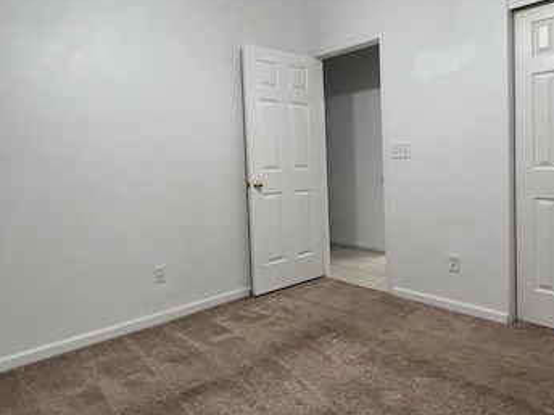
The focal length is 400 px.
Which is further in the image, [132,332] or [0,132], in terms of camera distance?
[132,332]

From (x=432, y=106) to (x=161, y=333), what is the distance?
7.93 feet

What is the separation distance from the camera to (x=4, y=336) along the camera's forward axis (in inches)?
98.0

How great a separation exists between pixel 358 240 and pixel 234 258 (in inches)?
89.3

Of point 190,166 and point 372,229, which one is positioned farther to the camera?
point 372,229

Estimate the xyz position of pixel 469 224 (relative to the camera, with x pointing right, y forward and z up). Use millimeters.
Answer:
(1334, 2641, -108)

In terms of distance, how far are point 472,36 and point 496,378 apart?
6.73 feet

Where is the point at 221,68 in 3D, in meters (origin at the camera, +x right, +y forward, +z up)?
(-0.41, 3.16, 1.11)

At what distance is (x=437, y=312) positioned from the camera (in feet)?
9.16

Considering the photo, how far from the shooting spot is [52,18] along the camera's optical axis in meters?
2.48

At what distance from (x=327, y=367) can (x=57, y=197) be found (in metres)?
1.87

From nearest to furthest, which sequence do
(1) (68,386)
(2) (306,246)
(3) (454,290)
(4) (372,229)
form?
(1) (68,386), (3) (454,290), (2) (306,246), (4) (372,229)

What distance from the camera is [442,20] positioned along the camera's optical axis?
2.60 m

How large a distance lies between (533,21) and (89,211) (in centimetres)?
301

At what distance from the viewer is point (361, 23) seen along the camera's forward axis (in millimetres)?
3130

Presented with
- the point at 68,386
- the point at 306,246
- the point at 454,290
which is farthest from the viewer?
the point at 306,246

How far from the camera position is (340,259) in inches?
179

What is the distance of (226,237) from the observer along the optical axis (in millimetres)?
3300

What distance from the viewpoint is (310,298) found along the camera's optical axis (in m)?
3.26

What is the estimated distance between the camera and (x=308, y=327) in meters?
2.71

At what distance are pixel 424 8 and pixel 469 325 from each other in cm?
220

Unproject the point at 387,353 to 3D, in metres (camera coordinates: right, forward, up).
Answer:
(0.64, 2.29, -0.81)

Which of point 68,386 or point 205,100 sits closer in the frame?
point 68,386
